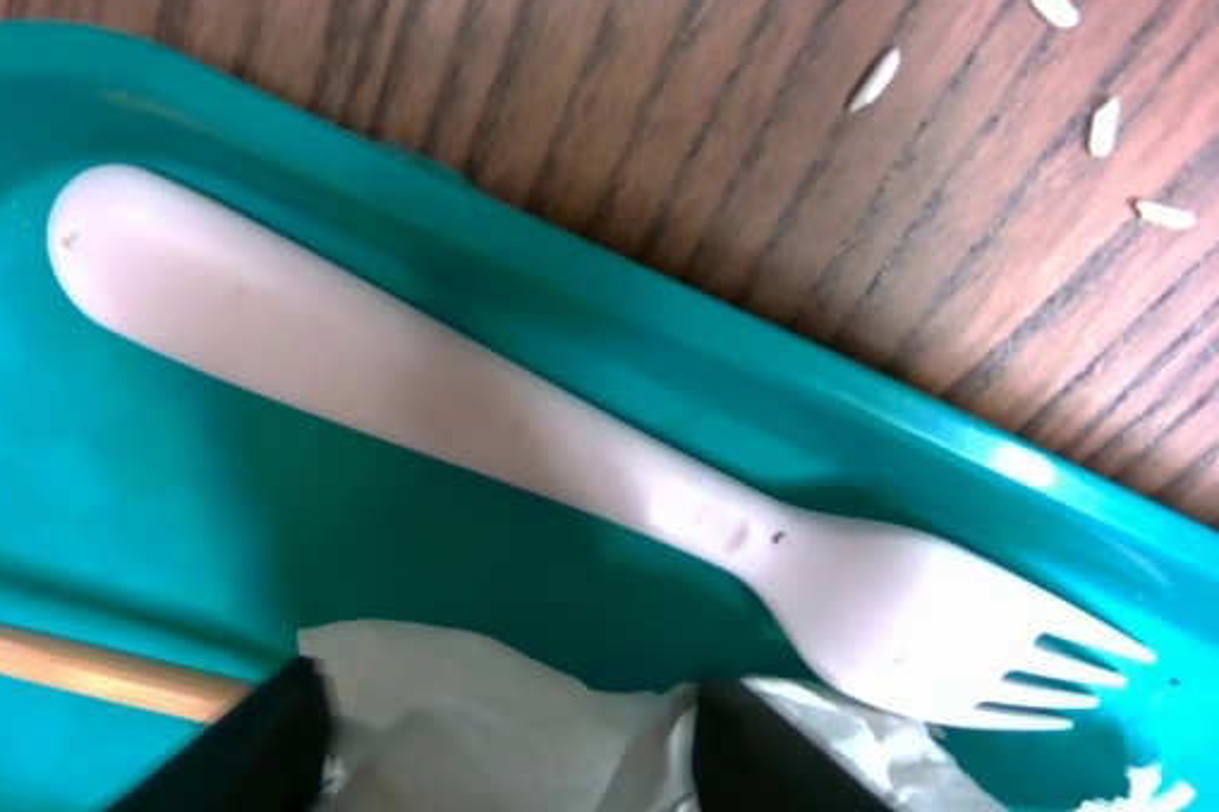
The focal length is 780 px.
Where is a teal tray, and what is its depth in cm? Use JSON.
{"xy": [22, 477], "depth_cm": 12.3}
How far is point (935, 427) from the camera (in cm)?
8.7
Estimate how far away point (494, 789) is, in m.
0.099
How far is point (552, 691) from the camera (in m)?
0.115
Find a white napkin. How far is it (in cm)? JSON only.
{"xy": [496, 758], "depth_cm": 10.2}
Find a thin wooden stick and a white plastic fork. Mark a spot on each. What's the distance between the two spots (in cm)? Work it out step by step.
Thin wooden stick: pixel (96, 671), depth ≈ 11.8 cm
White plastic fork: pixel (911, 621), depth ≈ 9.8 cm
Gap in the image plane ≈ 11.5 cm
Depth gap = 11.8 - 9.8 = 2.0 cm
Distance = sqrt(gap in the image plane^2 + depth gap^2) = sqrt(11.5^2 + 2.0^2) = 11.7 cm
